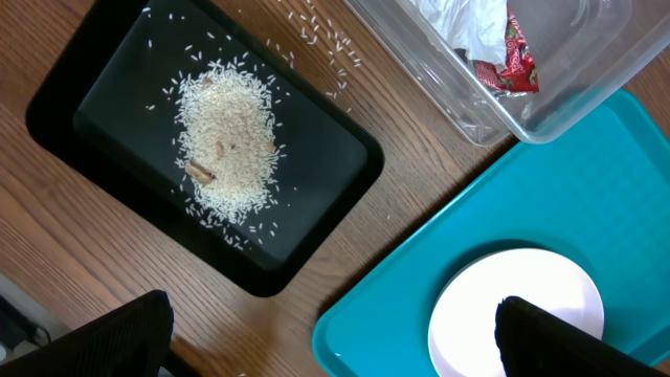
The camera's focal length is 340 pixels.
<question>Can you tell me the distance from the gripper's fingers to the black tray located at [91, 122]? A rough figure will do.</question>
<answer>It measures 34 cm.</answer>
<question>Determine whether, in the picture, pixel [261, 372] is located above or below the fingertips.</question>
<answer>Pixel [261, 372] appears below the fingertips in the picture.</answer>
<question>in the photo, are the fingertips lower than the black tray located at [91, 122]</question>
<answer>Yes.</answer>
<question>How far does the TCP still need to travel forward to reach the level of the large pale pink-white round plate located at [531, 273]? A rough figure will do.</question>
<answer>That'd be 21 cm.</answer>
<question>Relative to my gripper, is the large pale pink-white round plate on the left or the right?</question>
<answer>Right, judging by the image.</answer>
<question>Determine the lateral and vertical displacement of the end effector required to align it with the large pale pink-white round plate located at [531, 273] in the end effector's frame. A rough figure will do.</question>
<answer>Go 20 cm to the right and 16 cm down.</answer>
